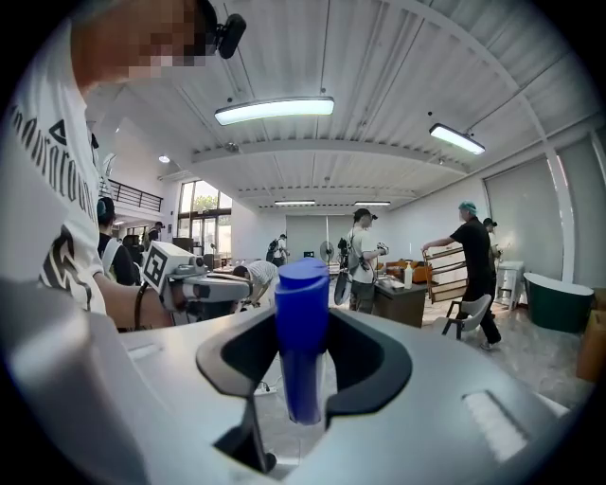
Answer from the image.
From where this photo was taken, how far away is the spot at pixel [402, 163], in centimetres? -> ~242.8 cm
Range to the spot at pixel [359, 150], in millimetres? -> ~1917 mm
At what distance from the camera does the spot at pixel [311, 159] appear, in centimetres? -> ~255.7 cm
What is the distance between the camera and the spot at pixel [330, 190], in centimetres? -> ~399.9 cm
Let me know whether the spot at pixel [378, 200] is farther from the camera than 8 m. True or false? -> false
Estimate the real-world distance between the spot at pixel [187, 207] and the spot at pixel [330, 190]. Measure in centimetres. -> ~758.7 cm
